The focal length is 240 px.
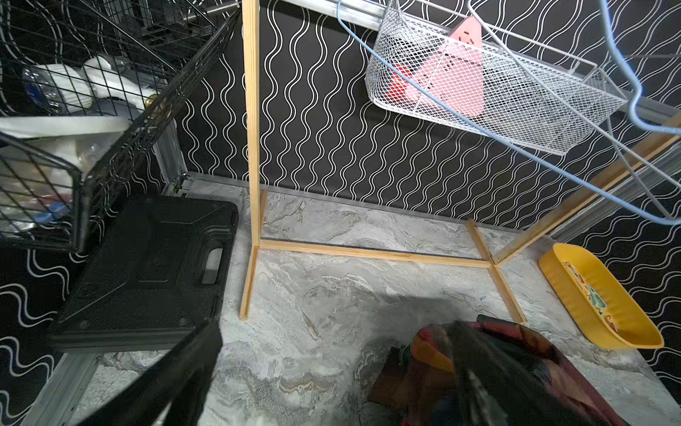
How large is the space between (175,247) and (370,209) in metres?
0.442

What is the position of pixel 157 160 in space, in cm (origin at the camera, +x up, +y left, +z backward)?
(8.4, 38.7, -51.7)

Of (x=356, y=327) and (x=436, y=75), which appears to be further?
(x=356, y=327)

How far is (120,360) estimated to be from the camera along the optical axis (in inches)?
13.18

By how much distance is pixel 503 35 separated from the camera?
0.416 m

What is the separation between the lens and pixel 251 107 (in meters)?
0.290

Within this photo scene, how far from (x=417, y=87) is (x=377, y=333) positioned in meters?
0.398

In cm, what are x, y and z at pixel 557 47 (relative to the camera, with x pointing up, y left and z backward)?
(26.3, -40.5, -43.4)

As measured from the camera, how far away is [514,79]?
34.1cm

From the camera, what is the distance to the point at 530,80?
34.2 centimetres

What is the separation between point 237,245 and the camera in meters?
0.481

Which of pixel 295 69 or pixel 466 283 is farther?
pixel 466 283

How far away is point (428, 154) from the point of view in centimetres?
58.4

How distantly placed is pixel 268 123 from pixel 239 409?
474 mm

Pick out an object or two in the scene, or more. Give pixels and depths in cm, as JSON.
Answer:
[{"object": "black case", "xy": [148, 266], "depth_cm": 35.5}]

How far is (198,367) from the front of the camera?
0.273 feet

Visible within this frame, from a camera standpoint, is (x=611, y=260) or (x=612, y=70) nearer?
(x=612, y=70)

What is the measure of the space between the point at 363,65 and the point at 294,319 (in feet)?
1.494
